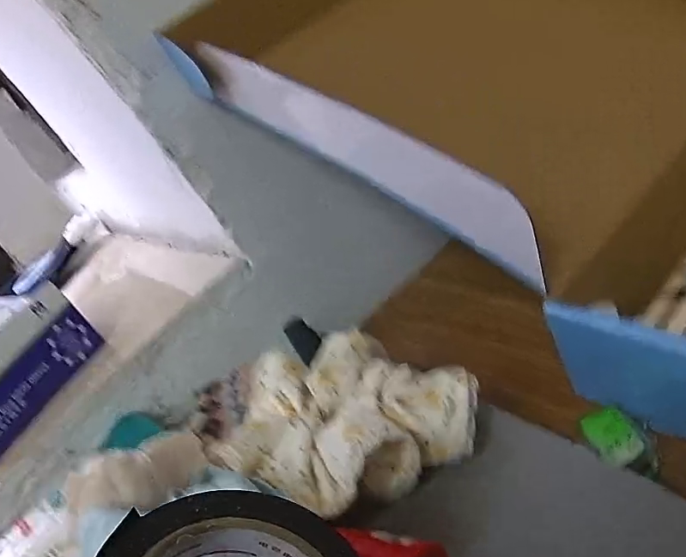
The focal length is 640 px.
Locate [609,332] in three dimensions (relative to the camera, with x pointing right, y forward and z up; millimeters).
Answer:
(104, 235, -16)

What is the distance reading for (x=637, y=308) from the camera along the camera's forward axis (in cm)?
30.0

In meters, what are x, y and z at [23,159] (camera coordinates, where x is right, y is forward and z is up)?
(-0.509, 0.961, 0.219)

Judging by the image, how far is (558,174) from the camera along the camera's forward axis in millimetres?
309

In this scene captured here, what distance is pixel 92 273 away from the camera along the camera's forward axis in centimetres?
64.3

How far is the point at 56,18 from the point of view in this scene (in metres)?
0.342

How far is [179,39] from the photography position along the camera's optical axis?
360 millimetres

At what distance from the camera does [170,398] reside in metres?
0.394

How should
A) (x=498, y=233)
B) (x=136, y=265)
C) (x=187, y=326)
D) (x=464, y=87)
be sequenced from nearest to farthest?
(x=498, y=233) → (x=464, y=87) → (x=187, y=326) → (x=136, y=265)

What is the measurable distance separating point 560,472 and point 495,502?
2.7 cm

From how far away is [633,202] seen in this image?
0.295 m

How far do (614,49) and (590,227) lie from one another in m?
0.160

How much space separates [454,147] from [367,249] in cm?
13.7

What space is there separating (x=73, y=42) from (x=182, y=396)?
0.778 feet

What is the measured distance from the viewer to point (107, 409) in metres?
0.376

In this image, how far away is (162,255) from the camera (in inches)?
21.01

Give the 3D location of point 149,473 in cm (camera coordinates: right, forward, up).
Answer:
(-7.0, 21.9, -7.0)

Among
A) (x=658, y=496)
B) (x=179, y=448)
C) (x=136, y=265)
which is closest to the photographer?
(x=658, y=496)

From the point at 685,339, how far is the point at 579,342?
0.054 metres

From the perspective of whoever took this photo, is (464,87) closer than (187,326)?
Yes

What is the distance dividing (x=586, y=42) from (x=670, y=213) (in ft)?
0.430

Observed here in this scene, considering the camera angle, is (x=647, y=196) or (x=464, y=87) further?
(x=464, y=87)

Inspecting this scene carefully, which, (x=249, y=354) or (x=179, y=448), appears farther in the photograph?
(x=249, y=354)
